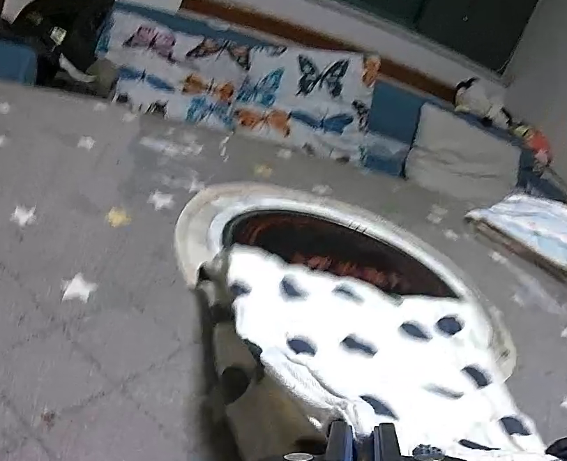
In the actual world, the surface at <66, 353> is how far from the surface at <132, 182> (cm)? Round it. 25 cm.
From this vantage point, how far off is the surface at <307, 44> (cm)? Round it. 263 cm.
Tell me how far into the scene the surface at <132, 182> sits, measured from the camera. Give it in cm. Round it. 47 cm.
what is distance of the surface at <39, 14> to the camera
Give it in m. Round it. 1.79 m.
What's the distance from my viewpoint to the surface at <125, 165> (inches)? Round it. 20 in.
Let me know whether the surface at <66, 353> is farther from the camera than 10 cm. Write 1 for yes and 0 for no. 1
